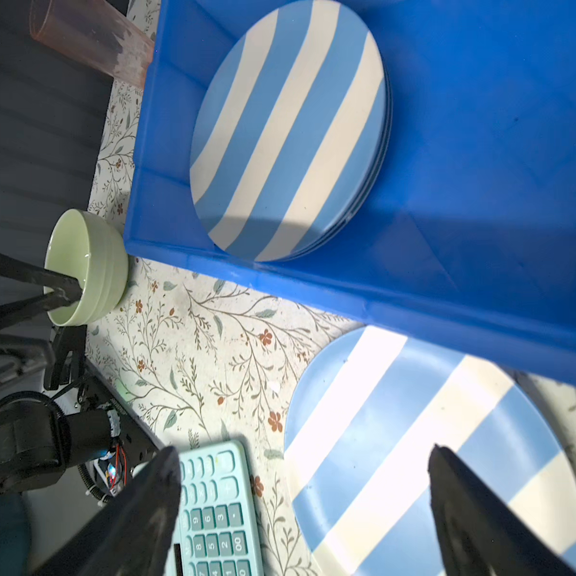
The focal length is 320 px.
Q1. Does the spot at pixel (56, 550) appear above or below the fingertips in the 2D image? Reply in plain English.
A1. In the 2D image, the spot at pixel (56, 550) is below the fingertips.

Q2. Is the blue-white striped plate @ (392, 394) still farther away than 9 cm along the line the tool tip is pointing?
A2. Yes

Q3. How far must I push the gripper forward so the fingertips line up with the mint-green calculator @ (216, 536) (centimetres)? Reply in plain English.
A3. The axial distance from the jaws to the mint-green calculator @ (216, 536) is 11.1 cm.

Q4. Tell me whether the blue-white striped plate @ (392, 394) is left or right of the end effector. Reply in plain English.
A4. For alignment with the blue-white striped plate @ (392, 394), the direction of travel is right.

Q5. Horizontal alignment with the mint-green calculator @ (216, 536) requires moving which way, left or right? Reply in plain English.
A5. Relative to my fingers, the mint-green calculator @ (216, 536) is on my left.

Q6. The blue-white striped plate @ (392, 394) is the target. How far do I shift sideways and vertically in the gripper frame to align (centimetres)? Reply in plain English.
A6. Aligning the claw with the blue-white striped plate @ (392, 394) in the gripper's frame takes 6.6 cm right and 9.2 cm down.

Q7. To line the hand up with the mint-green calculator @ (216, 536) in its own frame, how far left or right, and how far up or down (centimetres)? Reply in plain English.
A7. The alignment correction needed for the mint-green calculator @ (216, 536) in the gripper frame is 8.4 cm left and 25.5 cm down.

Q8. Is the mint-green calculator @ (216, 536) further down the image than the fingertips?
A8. Yes.

